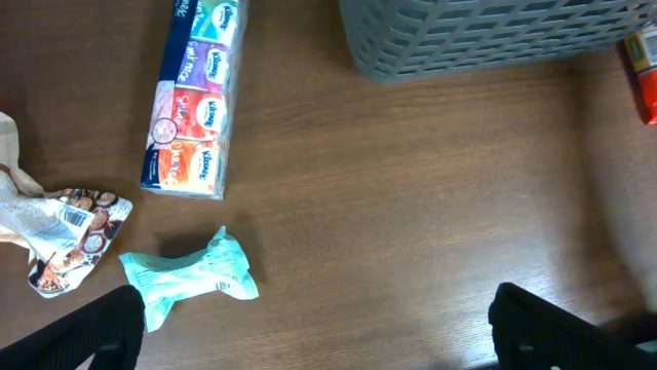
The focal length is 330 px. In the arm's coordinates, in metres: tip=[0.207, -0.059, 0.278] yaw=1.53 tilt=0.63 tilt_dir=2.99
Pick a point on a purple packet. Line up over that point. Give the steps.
Purple packet: pixel (203, 73)
Spot straight below the gripper: (307, 258)
Gap right in the picture ≈ -0.114 m
Gap up in the picture ≈ 0.191 m
Picture right, in the arm's axes = (cos(yaw), sin(yaw)) = (cos(1.53), sin(1.53)) = (0.041, 0.999)
Picture up, in the arm's axes = (-sin(yaw), cos(yaw)) = (-0.999, 0.041)
Move = gap right · picture right + gap up · picture up = -0.114 · (0.041, 0.999) + 0.191 · (-0.999, 0.041) = (-0.195, -0.106) m
Target = tip + move = (0.207, -0.059) + (-0.195, -0.106) = (0.012, -0.165) m
Length of the move = √((-0.195)² + (-0.106)²) = 0.222 m
Lined up already (within 0.02 m)? 0.222 ≥ 0.02, so no
